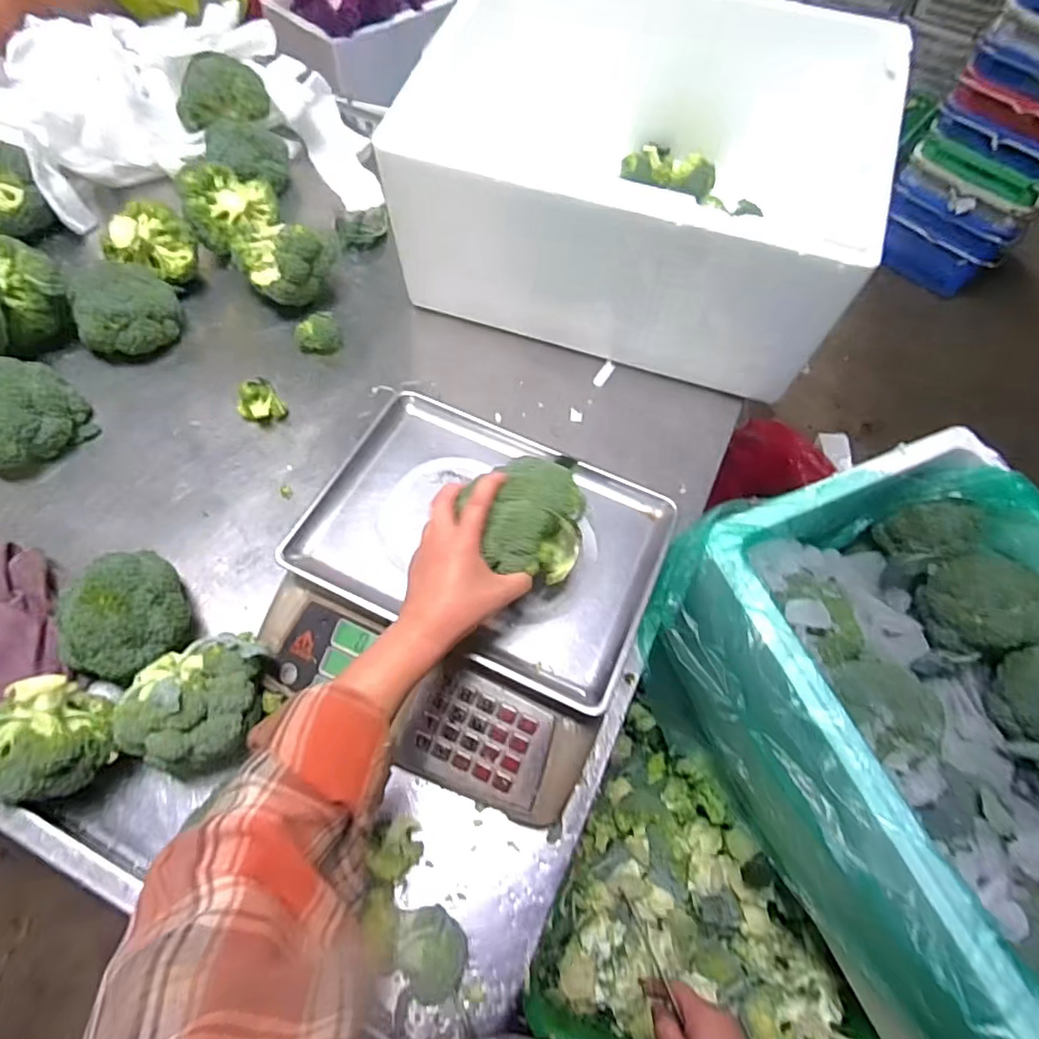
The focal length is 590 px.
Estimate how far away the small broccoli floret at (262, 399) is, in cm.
76.8
